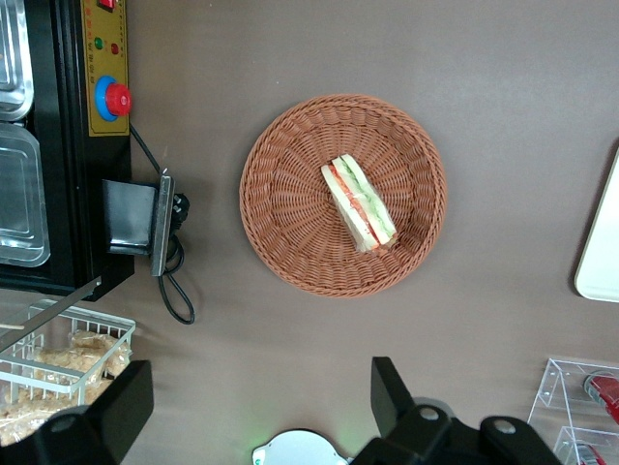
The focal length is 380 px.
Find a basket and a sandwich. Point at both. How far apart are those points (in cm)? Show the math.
Basket: pixel (295, 230), depth ≈ 59.5 cm
Sandwich: pixel (362, 208), depth ≈ 49.3 cm
Gap in the image plane ≈ 9.6 cm
Depth gap = 59.5 − 49.3 = 10.2 cm
Distance = √(gap in the image plane² + depth gap²) = √(9.6² + 10.2²) = 14.0 cm
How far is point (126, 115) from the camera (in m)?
0.556
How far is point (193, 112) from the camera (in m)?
0.567
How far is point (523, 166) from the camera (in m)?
0.558
